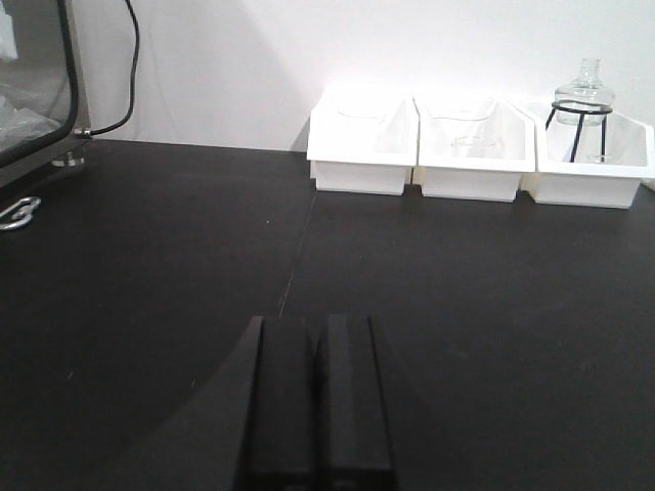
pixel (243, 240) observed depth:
58.8 cm.
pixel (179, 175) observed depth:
79.6 cm.
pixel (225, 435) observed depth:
7.4 cm.
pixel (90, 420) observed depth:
33.7 cm.
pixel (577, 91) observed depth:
71.1 cm.
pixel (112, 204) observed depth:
68.4 cm.
